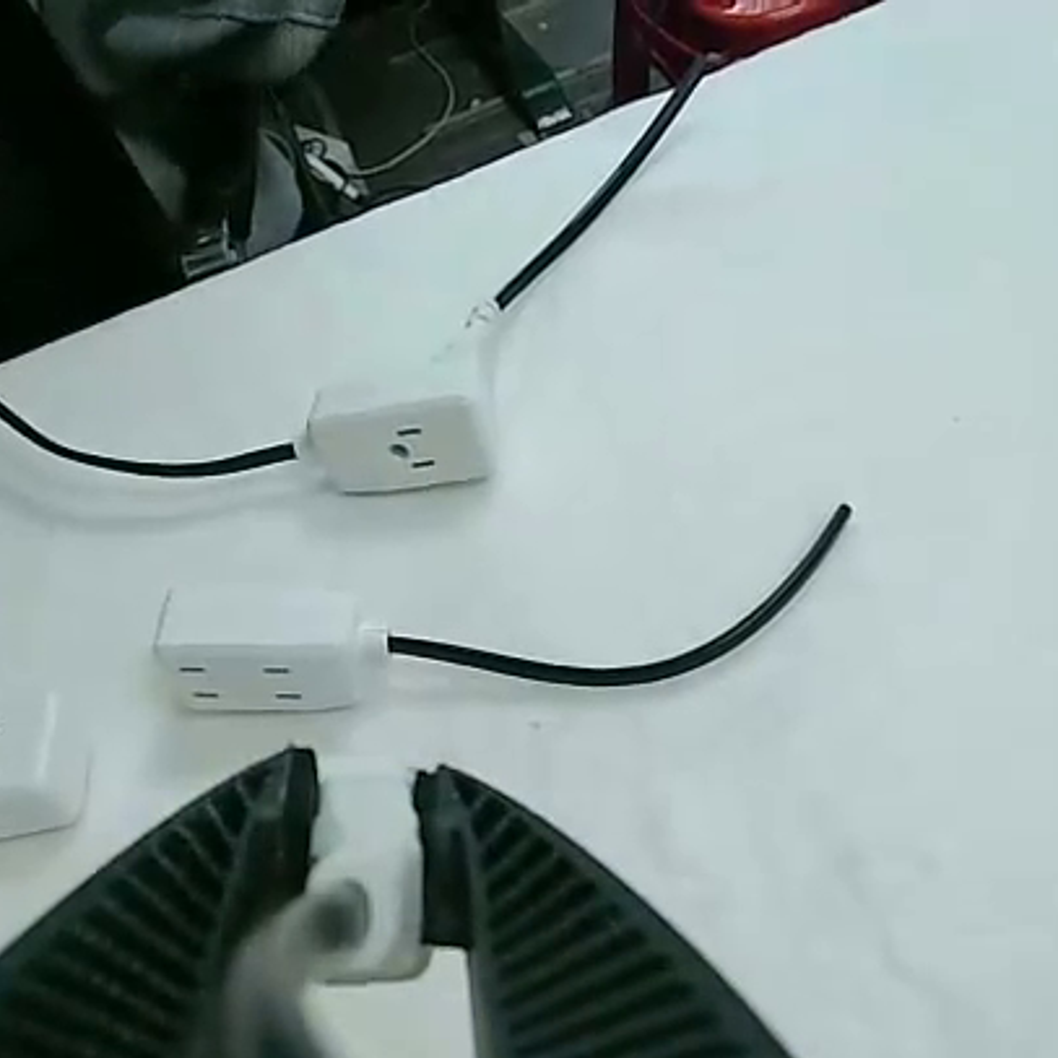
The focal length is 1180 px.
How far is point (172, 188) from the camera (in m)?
0.567
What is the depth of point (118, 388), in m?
0.372
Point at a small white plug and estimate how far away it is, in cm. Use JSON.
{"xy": [235, 648], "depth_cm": 27.8}
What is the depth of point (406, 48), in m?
1.358
